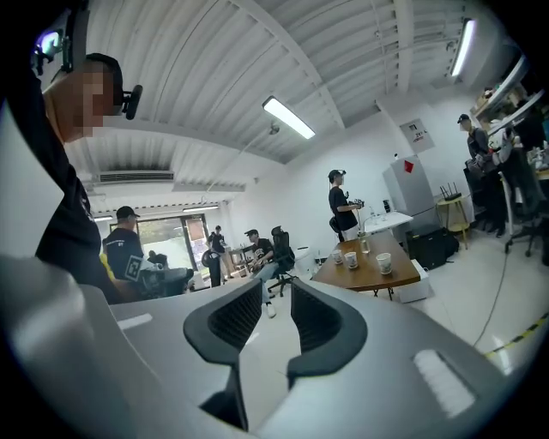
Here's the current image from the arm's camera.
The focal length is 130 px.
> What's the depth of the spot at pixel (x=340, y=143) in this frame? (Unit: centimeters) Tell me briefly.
In this image, the depth of the spot at pixel (x=340, y=143) is roughly 243.7 cm.
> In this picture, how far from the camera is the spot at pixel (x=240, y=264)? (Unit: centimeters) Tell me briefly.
From where the picture was taken, the spot at pixel (x=240, y=264) is about 457.3 cm away.
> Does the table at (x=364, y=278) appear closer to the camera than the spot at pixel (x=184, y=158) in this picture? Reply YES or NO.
YES
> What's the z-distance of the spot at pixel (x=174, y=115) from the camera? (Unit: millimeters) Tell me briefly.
The spot at pixel (x=174, y=115) sits 1209 mm from the camera.
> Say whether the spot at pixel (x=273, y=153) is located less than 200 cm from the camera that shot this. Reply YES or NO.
NO
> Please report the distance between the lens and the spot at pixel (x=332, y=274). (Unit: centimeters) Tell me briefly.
The spot at pixel (x=332, y=274) appears at a camera distance of 75.7 cm.
